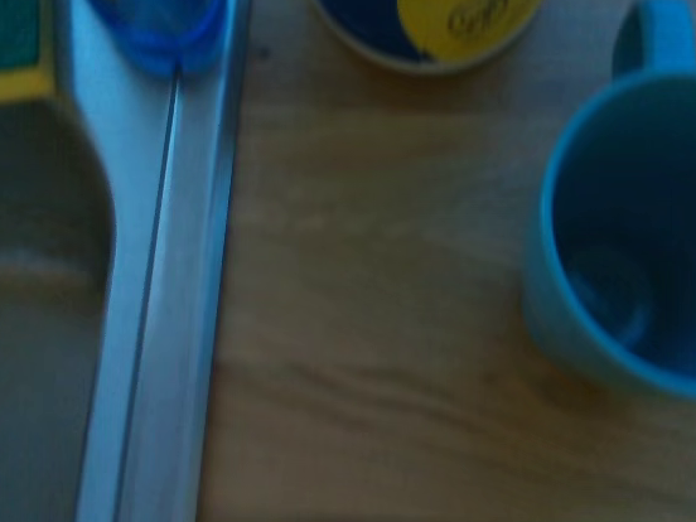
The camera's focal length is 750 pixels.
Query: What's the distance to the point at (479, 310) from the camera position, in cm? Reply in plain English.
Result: The distance between the lens and the point at (479, 310) is 34.0 centimeters.
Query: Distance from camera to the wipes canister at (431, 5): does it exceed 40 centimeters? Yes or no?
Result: no
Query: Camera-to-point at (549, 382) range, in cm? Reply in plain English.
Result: From where the picture was taken, the point at (549, 382) is about 33.3 centimeters away.
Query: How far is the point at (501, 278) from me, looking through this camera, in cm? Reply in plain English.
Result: Seen from the camera, the point at (501, 278) lies at a depth of 34.4 centimeters.
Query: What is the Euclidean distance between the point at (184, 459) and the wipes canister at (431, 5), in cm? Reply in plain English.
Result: The vector from the point at (184, 459) to the wipes canister at (431, 5) has a length of 21.8 centimeters.
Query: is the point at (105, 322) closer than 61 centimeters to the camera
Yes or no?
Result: yes
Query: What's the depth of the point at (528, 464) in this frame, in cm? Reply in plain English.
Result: From the viewpoint of this photo, the point at (528, 464) is 32.5 centimeters away.
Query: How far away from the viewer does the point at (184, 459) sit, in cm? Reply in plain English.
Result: The distance from the camera to the point at (184, 459) is 32.1 centimeters.
